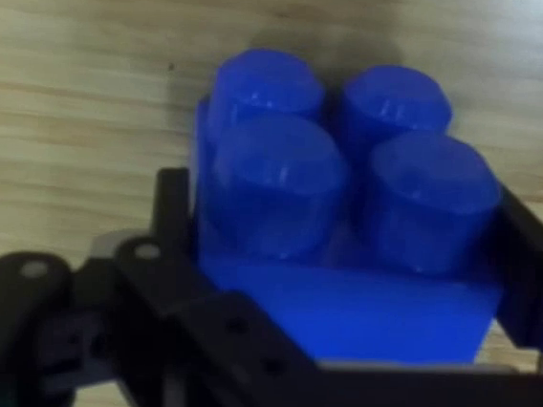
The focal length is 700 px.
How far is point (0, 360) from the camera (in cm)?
9.2
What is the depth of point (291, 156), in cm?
13.6
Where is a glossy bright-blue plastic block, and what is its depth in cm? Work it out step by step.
Pixel: (400, 296)
Edges: (196, 201), (494, 213)
Span in the image = sqrt((494 - 196)^2 + (213 - 201)^2) = 298 px
Real span: about 5.8 cm
Depth = focal length * real span / span in the image = 700 * 5.8 / 298 = 13.6 cm
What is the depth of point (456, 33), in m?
0.182
